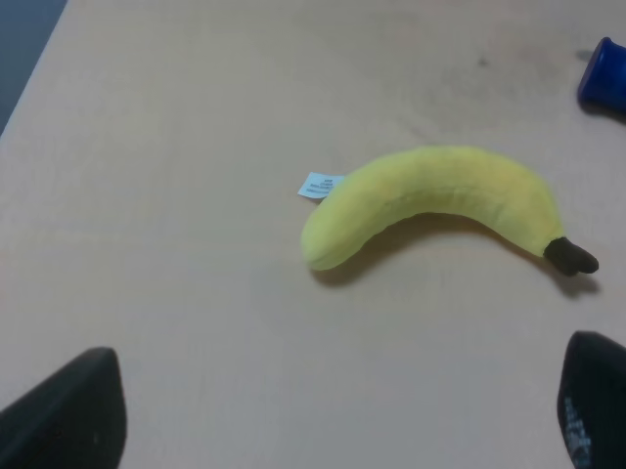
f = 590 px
Q1. Quick sanity check: is the small white tag closer than 7 inches to the end effector tips?
A1. no

Q2. Quick sanity check: is the banana closer than 30 inches to the end effector tips?
A2. yes

